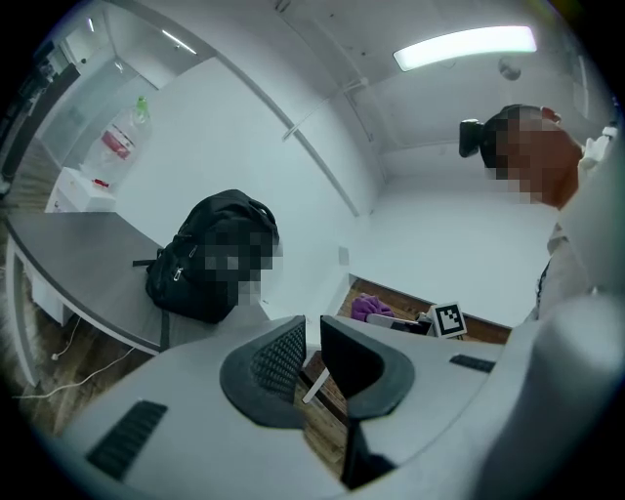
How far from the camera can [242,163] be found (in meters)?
0.964

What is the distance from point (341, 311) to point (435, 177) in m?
2.159

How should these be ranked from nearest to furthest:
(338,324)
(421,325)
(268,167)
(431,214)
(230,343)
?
(230,343) → (338,324) → (421,325) → (268,167) → (431,214)

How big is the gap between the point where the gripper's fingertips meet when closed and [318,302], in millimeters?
1691

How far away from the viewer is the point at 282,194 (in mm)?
1214

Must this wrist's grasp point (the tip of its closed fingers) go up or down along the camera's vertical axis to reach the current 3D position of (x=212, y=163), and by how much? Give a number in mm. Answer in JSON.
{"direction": "up", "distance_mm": 630}

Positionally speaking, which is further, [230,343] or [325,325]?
[325,325]

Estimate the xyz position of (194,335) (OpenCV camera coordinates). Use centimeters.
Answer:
(-38.5, 29.4, 36.3)

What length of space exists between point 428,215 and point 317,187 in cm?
128.1

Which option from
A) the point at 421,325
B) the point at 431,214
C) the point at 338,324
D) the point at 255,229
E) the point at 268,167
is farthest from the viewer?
the point at 431,214

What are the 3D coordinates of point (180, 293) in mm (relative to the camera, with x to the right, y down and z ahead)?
(-430, 155, 373)

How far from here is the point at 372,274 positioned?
154.3 centimetres

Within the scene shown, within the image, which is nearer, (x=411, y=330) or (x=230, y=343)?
(x=230, y=343)

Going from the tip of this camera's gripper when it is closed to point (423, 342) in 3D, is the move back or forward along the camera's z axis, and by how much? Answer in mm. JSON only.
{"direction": "back", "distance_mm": 52}

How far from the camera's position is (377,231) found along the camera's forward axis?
5.770ft

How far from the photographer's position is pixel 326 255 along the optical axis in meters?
1.648

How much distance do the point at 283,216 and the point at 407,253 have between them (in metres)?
1.296

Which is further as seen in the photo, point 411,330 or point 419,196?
point 419,196

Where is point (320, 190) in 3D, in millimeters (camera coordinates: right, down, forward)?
(85, -564, 1453)

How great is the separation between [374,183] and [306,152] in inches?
45.37

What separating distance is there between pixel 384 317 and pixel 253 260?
445 millimetres

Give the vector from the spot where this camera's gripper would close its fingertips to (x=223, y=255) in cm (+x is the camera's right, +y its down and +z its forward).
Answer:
(-29.8, -2.3, 32.6)

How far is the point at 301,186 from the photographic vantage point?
51.53 inches

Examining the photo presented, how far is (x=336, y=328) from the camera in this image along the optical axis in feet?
0.280

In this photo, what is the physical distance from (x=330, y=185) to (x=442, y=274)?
1420 mm

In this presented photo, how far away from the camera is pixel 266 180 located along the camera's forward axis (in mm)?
1102

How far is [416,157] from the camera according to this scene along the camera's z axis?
158.1 cm
